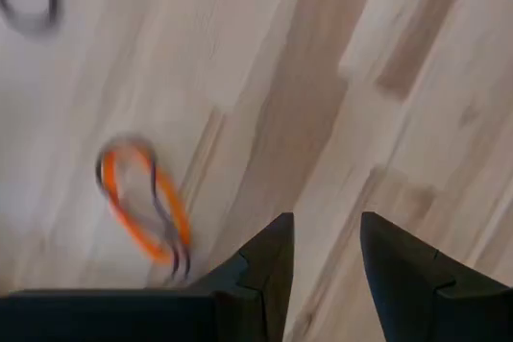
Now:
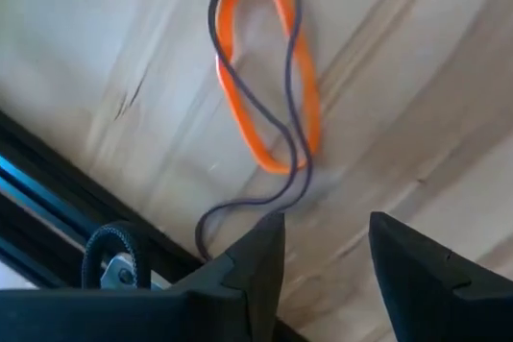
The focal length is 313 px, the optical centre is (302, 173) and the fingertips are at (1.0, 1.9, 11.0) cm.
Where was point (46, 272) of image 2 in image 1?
out of view
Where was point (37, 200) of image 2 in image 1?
out of view
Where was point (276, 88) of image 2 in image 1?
[149, 205]
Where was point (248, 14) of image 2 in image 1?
[123, 167]
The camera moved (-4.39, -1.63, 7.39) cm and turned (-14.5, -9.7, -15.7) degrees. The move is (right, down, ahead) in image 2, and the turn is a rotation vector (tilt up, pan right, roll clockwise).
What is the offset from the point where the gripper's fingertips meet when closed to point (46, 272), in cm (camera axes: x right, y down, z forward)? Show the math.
Same point in image 1: out of view, so can't triangulate
Depth by eye ≈ 16.7 cm
Right of the camera ≈ -13.9 cm
Down from the camera ≈ 5.4 cm
From the fingertips = (right, down, depth) - fingertips = (-13.9, 5.4, 16.7) - (1.0, 1.9, 11.0) = (-14.9, 3.5, 5.7) cm
Between the fingers? no
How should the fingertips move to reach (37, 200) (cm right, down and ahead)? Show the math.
Same point in image 1: out of view, so can't triangulate
Depth by eye ≈ 15.1 cm
Right of the camera ≈ -13.0 cm
Down from the camera ≈ 1.3 cm
From the fingertips = (right, down, depth) - fingertips = (-13.0, 1.3, 15.1) - (1.0, 1.9, 11.0) = (-14.0, -0.6, 4.1) cm
Between the fingers? no
